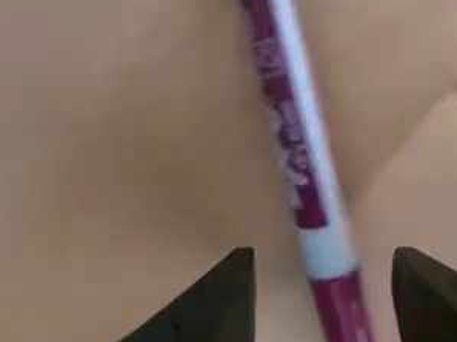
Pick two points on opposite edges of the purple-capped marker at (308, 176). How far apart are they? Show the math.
Actual size ≈ 1.1 cm
Opposite edges: (285, 183), (334, 170)
Size in the image = √((334 − 285)² + (183 − 170)²) = 51 px
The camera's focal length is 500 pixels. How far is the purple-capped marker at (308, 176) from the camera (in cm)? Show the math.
Distance from the camera = focal length × actual size ÷ size in the image = 500 × 1.1 ÷ 51 = 10.8 cm
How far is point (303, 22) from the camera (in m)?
0.104
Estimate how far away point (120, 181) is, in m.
0.111
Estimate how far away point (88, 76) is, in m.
0.105
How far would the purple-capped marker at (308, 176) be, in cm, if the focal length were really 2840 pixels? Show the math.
Distance from the camera = focal length × actual size ÷ size in the image = 2840 × 1.1 ÷ 51 = 61.3 cm
